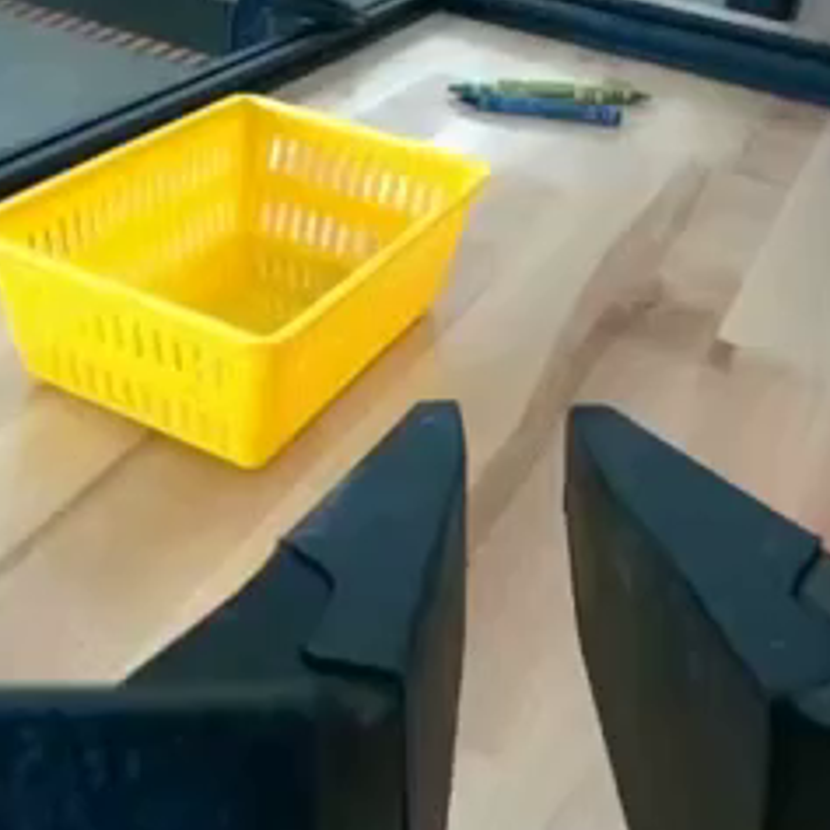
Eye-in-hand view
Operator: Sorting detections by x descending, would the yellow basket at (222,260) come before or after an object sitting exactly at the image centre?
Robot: after
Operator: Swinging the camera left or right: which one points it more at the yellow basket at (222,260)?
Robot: left
